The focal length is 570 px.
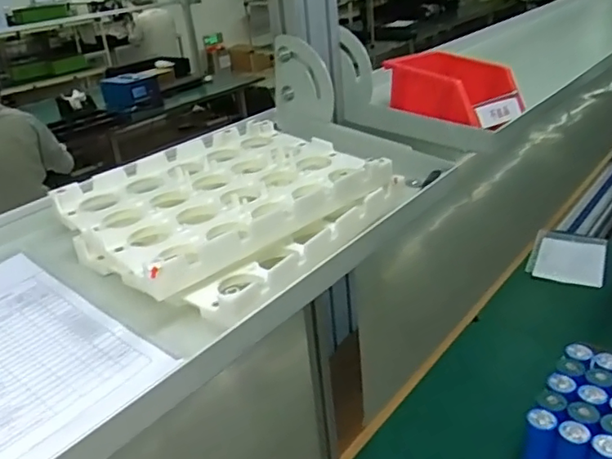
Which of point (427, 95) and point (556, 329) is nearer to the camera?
point (427, 95)

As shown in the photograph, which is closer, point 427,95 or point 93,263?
point 93,263

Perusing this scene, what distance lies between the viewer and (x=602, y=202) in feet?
6.76

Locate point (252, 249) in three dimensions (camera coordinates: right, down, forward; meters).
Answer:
(-0.039, 0.015, 0.420)

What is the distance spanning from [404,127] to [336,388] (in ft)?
1.41

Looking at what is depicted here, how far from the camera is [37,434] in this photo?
326mm

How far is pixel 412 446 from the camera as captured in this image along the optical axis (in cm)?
99.8

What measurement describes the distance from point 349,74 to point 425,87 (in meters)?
0.10

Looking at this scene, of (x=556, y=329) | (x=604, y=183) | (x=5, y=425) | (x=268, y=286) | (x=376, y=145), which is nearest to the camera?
(x=5, y=425)

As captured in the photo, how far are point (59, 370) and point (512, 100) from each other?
586 millimetres

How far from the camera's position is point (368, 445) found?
3.414 ft

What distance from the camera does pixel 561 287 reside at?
1380 mm

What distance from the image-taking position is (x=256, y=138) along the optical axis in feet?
1.94

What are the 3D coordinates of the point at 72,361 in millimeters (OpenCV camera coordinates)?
(-153, 86, 375)

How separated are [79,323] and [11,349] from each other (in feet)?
0.15

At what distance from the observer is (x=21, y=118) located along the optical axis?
102.71 inches

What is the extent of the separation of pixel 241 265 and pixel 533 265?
1.35m

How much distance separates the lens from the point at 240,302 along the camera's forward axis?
0.37 meters

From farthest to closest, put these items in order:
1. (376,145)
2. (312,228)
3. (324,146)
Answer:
(376,145) > (324,146) > (312,228)

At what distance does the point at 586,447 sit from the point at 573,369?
0.494ft

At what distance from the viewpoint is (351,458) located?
0.98 meters

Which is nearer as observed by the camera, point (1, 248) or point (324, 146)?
point (1, 248)

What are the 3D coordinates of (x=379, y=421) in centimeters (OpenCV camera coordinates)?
(13.4, 34.8, 104.2)
